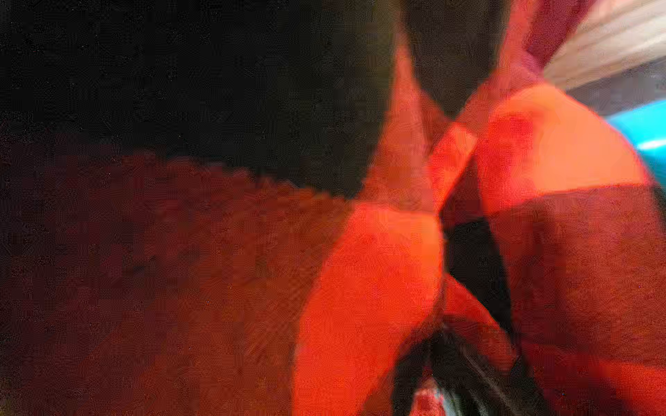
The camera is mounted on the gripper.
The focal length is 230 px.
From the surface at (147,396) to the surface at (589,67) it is twenty-two centimetres.
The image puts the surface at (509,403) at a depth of six centimetres.
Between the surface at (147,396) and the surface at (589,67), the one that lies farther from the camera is the surface at (589,67).
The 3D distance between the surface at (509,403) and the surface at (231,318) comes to seven centimetres.
